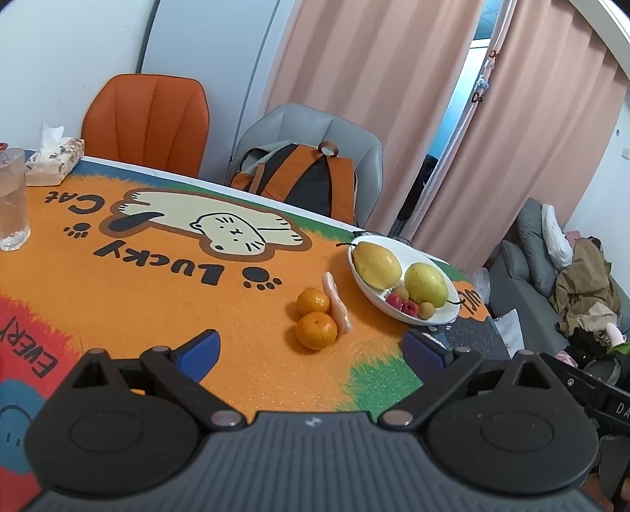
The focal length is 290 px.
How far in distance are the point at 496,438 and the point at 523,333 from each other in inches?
75.58

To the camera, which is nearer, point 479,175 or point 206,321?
point 206,321

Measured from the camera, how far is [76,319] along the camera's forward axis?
0.23 metres

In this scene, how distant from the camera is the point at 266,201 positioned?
1.902 ft

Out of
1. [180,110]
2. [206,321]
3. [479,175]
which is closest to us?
[206,321]

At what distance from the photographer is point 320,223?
57.2 centimetres

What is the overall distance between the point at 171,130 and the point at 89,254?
2.588ft

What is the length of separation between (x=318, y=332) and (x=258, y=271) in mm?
139

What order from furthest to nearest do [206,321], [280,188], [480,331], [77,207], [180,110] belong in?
[180,110], [280,188], [480,331], [77,207], [206,321]

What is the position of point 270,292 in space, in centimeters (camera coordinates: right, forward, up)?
(-5.4, 37.7, -3.9)

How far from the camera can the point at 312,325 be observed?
12.11 inches

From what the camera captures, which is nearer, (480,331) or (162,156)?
(480,331)

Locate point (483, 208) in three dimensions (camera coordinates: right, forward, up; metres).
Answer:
(1.157, 1.708, 0.365)

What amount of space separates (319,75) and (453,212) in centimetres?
117.5

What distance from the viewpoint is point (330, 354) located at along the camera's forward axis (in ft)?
1.07

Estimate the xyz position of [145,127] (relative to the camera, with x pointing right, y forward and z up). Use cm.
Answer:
(-61.4, 87.0, 49.6)

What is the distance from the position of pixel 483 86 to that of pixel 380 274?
1.55m

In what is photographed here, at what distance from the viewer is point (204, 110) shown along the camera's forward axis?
2.945 feet

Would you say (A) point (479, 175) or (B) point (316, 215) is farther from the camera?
(A) point (479, 175)

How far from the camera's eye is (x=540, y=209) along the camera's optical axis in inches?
68.61

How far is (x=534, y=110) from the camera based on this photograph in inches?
50.23

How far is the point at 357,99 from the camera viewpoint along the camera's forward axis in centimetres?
137.8

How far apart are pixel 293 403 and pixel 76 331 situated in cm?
23.7
